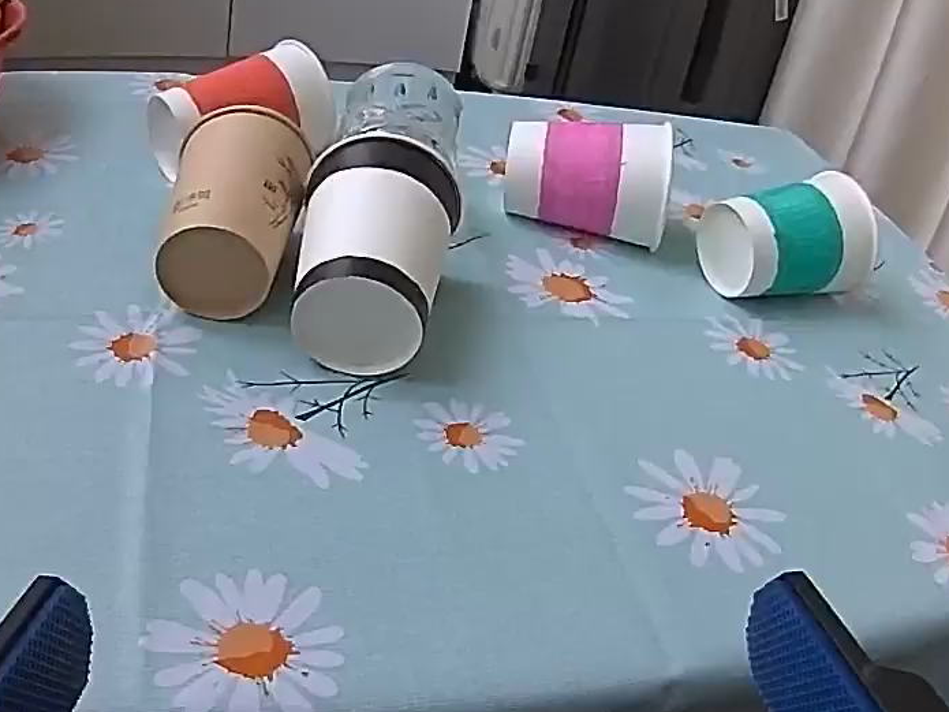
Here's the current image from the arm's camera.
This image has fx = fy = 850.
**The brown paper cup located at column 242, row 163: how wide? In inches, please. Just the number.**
2.2

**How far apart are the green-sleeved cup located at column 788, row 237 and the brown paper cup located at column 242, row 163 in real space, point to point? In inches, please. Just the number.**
11.3

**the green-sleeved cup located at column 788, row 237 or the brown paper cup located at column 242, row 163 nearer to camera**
brown paper cup

